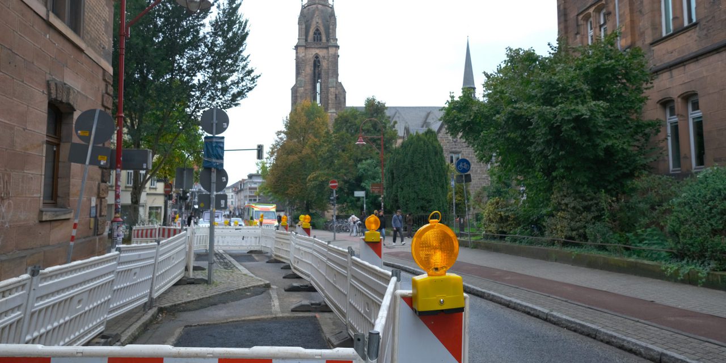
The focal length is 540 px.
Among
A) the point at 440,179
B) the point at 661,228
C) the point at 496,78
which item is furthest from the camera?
the point at 440,179

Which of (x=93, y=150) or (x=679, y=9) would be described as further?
(x=679, y=9)

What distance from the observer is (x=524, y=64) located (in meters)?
17.0

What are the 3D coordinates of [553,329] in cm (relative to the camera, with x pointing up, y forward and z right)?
(-199, 721, 256)

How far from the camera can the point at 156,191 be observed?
50.8m

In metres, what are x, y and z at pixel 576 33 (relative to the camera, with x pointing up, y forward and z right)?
(5.63, 20.50, 8.14)

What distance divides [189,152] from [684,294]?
1248 inches

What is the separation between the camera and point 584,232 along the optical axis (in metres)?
14.5

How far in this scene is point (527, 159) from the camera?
1648 centimetres

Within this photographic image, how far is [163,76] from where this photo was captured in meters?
21.5

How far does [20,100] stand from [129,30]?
11.7 meters

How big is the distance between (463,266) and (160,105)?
14240mm

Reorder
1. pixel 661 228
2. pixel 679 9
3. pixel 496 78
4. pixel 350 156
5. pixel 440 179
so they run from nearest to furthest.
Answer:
pixel 661 228 → pixel 679 9 → pixel 496 78 → pixel 440 179 → pixel 350 156

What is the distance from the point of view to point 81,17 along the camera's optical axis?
37.7ft

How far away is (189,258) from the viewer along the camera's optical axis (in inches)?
477

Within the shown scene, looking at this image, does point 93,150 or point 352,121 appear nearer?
point 93,150

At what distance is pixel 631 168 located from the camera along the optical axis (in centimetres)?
1440

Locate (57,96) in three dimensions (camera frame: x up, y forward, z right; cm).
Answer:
(160, 1007, -573)

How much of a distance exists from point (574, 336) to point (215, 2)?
20.8m

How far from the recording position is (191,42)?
72.5 feet

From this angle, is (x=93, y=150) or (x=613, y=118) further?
(x=613, y=118)

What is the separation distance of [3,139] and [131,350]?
25.5ft

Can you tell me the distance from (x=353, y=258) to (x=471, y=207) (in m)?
29.6
